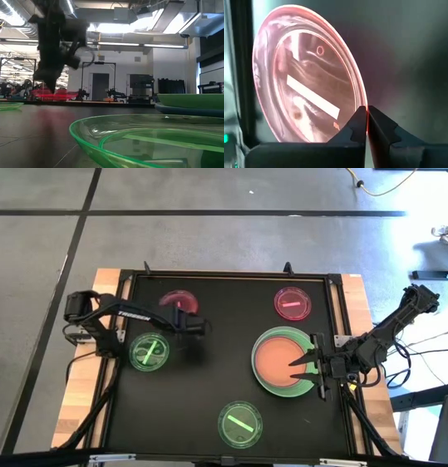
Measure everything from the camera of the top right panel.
> Give me the range from the camera to the spot at pixel [386, 17].
Approximately 0.141 metres.
> Give me the range from the camera to the spot at pixel [393, 133].
Approximately 0.063 metres.
> Give me the range from the camera to the spot at pixel [314, 9].
Approximately 0.184 metres.
> Give me the range from the camera to the spot at pixel [443, 122].
Approximately 0.132 metres.
> Give me the range from the camera to the spot at pixel [381, 38].
Approximately 0.149 metres.
> Give me the range from the camera to the spot at pixel [348, 36].
Approximately 0.168 metres.
> Along the viewing direction, how far away is the spot at pixel [256, 104]?
Approximately 0.312 metres.
> What distance is there between the spot at pixel [314, 9] and the spot at pixel [381, 38]?
Approximately 0.090 metres.
